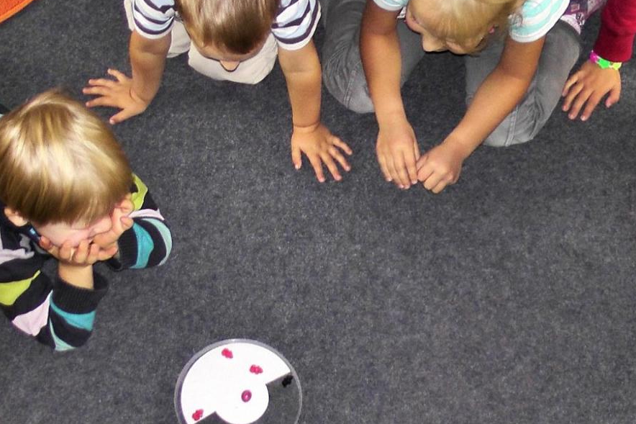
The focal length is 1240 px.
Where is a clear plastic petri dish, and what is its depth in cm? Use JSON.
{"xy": [238, 399], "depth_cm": 165.0}
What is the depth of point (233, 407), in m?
1.645
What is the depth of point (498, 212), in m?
1.759
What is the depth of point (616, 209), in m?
1.757
